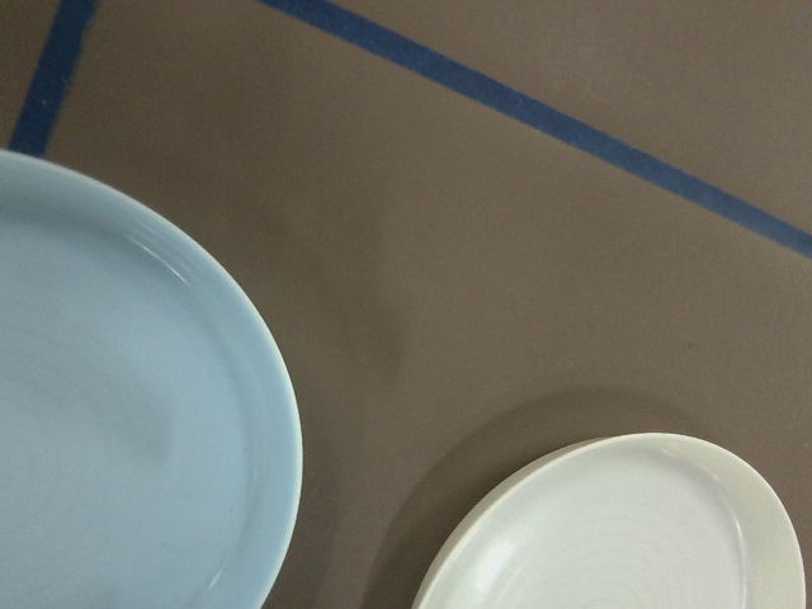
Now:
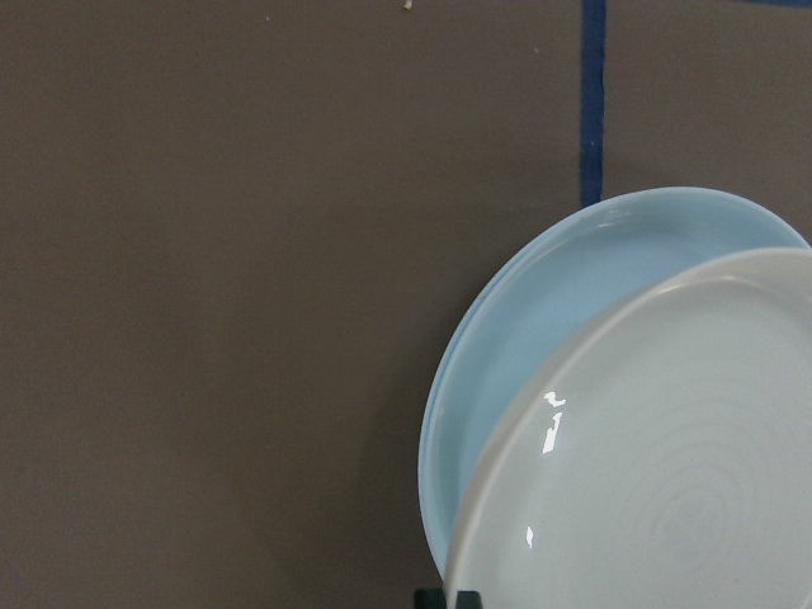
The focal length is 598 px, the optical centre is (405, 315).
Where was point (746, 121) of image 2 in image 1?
[279, 161]
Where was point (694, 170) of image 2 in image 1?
[189, 191]
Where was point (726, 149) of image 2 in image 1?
[242, 182]
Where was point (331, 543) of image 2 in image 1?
out of view
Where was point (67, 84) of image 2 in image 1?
out of view
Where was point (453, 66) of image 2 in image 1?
out of view
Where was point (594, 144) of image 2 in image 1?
[49, 106]
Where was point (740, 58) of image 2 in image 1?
[288, 88]
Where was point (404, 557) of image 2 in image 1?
out of view
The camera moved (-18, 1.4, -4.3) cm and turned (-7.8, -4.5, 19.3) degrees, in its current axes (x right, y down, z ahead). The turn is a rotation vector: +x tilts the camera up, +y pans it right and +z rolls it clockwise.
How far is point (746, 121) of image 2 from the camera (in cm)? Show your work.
In image 1: (279, 161)
Lens distortion: small
Corrected for the turn = (279, 161) rotated by (7.8, 4.5, -19.3) degrees = (264, 120)
Parallax in x = 264 − 746 = -482 px
Pixels from centre = 264 − 405 = -141 px
Depth = (focal length × move right − pixels from centre × move ahead) ÷ parallax = (598 × (-18) − (-141) × (-4.3)) ÷ (-482) = (-10764 − 606.3) ÷ (-482) = -11370.3 ÷ (-482) = 23.6 cm
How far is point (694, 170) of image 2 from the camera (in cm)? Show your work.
In image 1: (189, 191)
Lens distortion: small
Corrected for the turn = (189, 191) rotated by (7.8, 4.5, -19.3) degrees = (192, 182)
Parallax in x = 192 − 694 = -502 px
Pixels from centre = 192 − 405 = -213 px
Depth = (focal length × move right − pixels from centre × move ahead) ÷ parallax = (598 × (-18) − (-213) × (-4.3)) ÷ (-502) = (-10764 − 915.9) ÷ (-502) = -11679.9 ÷ (-502) = 23.3 cm
